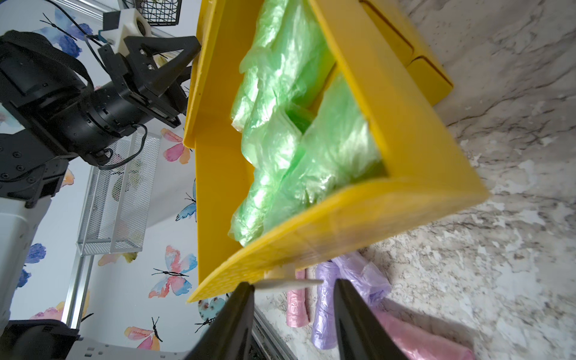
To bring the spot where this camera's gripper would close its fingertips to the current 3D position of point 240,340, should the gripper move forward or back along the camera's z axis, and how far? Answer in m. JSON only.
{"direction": "back", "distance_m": 0.023}

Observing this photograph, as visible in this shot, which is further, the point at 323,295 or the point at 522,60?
the point at 323,295

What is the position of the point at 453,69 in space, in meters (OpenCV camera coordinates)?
(0.170, -0.106, 0.209)

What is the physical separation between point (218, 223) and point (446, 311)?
0.744 ft

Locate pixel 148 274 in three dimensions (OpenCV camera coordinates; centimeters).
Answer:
(-42.5, 26.9, 60.7)

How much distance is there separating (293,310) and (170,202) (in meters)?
0.515

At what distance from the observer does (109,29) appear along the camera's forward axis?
0.264 m

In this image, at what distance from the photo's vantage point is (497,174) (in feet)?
0.557

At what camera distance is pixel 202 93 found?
0.177m

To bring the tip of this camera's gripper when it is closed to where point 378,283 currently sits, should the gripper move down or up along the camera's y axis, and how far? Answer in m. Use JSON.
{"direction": "down", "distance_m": 0.054}

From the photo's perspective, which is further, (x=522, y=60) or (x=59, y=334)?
(x=59, y=334)

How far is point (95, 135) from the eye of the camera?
25.6 cm

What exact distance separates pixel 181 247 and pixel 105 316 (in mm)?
232

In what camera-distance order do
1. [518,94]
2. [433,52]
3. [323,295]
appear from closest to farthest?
[518,94], [433,52], [323,295]

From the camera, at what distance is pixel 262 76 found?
12.1 cm

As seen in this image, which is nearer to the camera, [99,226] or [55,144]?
[55,144]

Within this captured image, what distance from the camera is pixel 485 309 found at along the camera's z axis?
0.541ft

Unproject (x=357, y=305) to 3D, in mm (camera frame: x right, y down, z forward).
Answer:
(25, 44, 75)

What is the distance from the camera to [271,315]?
44.6 cm

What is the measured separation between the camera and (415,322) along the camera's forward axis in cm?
20.7

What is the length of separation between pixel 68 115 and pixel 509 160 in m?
0.452

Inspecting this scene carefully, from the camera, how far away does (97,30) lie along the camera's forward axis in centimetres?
55.7

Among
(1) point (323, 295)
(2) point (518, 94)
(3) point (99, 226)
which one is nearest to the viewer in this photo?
(2) point (518, 94)

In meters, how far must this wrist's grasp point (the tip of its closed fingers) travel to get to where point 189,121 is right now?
0.168

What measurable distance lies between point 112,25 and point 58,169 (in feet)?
0.613

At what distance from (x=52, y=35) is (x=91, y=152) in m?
0.524

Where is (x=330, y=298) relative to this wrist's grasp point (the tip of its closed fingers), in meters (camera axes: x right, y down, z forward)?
(0.056, 0.103, 0.181)
